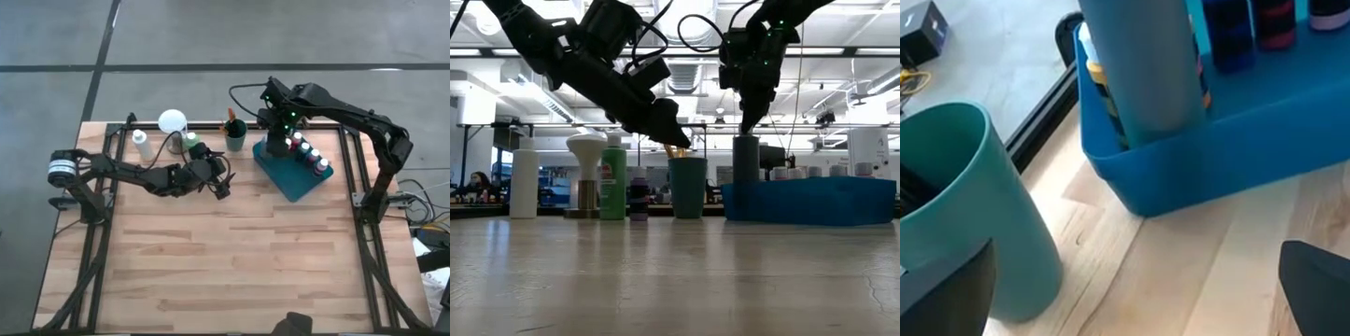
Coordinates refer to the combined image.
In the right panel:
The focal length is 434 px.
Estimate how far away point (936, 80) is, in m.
2.626
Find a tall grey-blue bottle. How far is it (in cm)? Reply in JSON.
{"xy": [1137, 36], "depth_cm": 20.1}
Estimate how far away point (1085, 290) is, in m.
0.270
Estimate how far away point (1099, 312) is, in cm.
25.6
